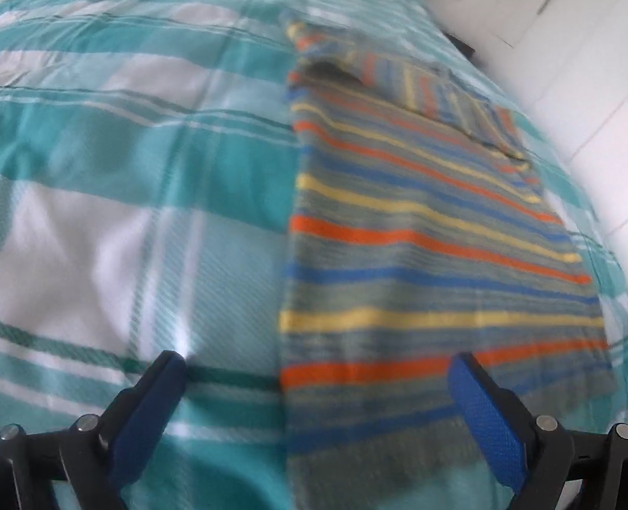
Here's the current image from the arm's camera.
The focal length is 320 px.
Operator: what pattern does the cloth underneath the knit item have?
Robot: checked, or plaid
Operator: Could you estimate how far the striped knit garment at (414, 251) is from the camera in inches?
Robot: approximately 7.1 in
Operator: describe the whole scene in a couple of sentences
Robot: A grey knit fabric item with orange, yellow and blue stripes is spread out on a teal and white checked cloth. Two black gripper fingers with blue pads reach in from the bottom left and right. There's a pale, tile-like surface at the upper right.
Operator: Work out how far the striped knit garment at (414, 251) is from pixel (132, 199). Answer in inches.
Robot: approximately 6.1 in
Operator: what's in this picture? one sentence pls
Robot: A wrist or gripper camera view of a striped knit item lying on a teal and white checked cloth, with two gripper fingers at the bottom.
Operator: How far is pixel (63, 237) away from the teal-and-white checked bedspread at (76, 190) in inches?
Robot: approximately 1.2 in
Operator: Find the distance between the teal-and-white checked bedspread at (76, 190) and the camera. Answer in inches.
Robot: approximately 5.0 in
